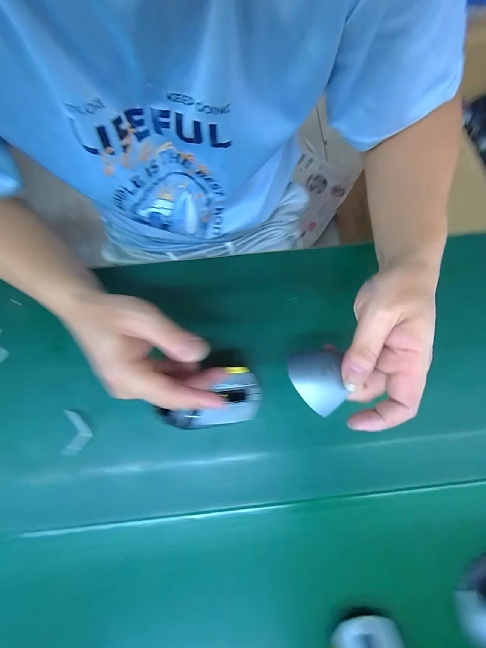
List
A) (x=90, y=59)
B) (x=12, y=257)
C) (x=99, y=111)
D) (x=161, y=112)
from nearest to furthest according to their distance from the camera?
(x=90, y=59)
(x=99, y=111)
(x=161, y=112)
(x=12, y=257)

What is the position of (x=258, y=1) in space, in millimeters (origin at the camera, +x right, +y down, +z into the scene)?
(11, -220, 184)

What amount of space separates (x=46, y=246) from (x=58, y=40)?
182mm

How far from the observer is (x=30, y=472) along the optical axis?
0.30 metres

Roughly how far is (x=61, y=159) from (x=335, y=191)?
1.13 meters

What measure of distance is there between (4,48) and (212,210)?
233 millimetres

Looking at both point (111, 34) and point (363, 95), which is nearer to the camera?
point (111, 34)

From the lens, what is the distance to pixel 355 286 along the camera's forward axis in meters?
0.36

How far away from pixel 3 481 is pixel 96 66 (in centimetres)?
41.5

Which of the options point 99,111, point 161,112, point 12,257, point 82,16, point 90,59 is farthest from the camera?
point 12,257

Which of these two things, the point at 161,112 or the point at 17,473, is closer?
the point at 161,112

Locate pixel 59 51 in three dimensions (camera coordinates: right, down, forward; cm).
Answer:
(-13.2, -19.5, 19.4)

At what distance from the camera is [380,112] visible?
0.886 ft

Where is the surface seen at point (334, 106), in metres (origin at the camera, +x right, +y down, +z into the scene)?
(0.092, -0.220, 0.274)

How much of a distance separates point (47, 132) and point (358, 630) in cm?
55.9

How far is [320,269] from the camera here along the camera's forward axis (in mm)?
388

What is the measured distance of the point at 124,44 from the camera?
195mm

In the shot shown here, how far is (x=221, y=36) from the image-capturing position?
19.8 centimetres

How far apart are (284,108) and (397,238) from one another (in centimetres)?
16.8

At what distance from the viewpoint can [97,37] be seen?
191mm

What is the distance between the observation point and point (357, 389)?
0.21m

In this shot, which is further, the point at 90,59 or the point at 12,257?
the point at 12,257

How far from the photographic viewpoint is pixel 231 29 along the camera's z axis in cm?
19.5
